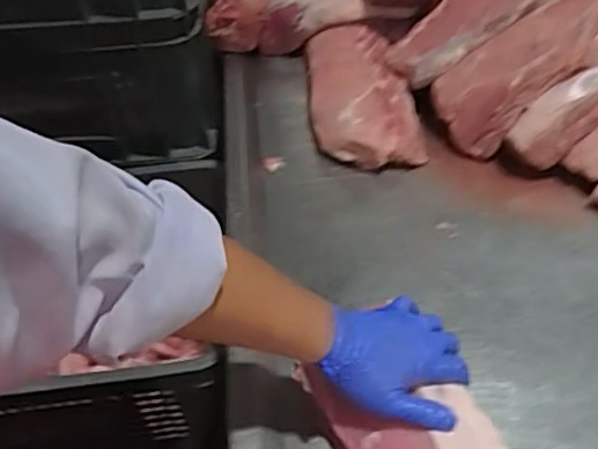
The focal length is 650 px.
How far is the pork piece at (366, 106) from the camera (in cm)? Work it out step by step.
Edges: (368, 23), (368, 171)
Real size: about 22.0 cm
Size in pixels = 171 - 23 = 148 px
Depth = focal length * real size / size in pixels = 650 * 22.0 / 148 = 96.6 cm
